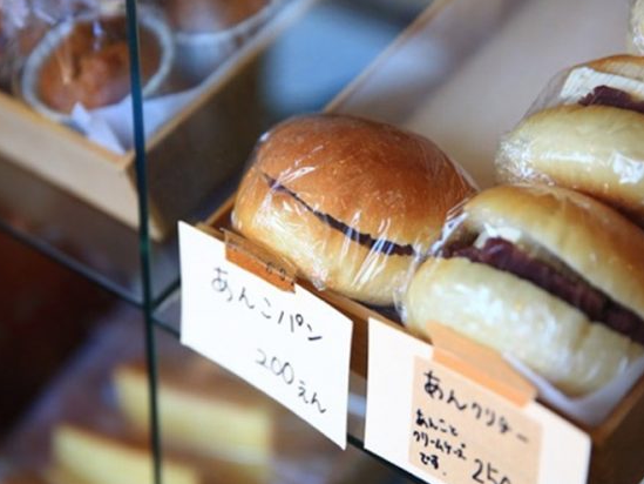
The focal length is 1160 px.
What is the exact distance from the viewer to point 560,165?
0.69 m

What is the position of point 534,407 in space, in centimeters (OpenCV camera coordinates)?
(11, 9, 60)

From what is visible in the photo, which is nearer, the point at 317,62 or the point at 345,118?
the point at 345,118

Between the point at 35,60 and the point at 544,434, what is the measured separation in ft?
2.21

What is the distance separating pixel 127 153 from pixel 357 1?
260 millimetres

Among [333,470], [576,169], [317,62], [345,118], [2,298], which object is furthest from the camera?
[2,298]

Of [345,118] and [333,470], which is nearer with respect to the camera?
[345,118]

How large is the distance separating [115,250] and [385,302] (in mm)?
379

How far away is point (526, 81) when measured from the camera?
0.93 m

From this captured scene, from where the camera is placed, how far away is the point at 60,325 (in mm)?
1619

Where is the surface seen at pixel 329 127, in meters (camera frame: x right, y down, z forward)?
(0.00, -0.08, 0.80)

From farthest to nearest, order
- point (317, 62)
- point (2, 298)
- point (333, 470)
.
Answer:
point (2, 298) → point (333, 470) → point (317, 62)

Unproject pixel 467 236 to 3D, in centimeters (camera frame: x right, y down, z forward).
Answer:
(9, 0, 68)

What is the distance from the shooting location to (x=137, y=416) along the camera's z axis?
1.44 meters

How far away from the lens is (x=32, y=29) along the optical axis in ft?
3.67

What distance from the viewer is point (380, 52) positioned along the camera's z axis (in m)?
1.04

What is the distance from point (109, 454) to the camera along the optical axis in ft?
4.60

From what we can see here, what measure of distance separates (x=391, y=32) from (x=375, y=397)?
451 mm

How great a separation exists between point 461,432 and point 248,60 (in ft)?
1.57

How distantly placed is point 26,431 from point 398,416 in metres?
0.94

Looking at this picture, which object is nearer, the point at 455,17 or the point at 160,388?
the point at 455,17

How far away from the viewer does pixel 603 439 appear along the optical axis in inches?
24.0

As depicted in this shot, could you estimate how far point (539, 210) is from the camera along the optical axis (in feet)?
2.10
